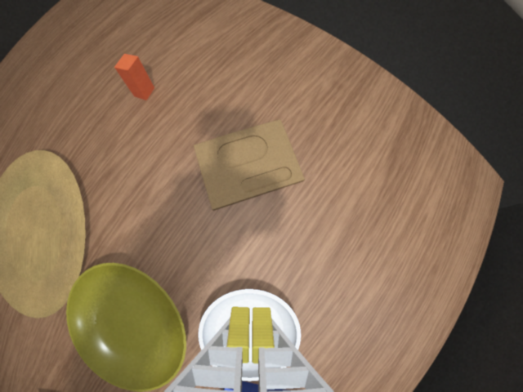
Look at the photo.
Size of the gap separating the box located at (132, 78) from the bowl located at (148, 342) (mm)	234 mm
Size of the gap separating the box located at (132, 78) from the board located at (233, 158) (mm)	116 mm
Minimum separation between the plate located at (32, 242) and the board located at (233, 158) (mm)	172 mm
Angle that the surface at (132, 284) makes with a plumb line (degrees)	59°
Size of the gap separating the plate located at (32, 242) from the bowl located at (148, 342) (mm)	12 mm
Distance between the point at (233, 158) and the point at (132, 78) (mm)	176 mm
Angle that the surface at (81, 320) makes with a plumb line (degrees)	47°
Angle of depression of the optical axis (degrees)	78°
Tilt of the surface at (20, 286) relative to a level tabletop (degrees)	16°
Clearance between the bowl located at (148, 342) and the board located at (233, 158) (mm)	109 mm
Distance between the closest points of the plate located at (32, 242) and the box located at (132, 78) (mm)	144 mm
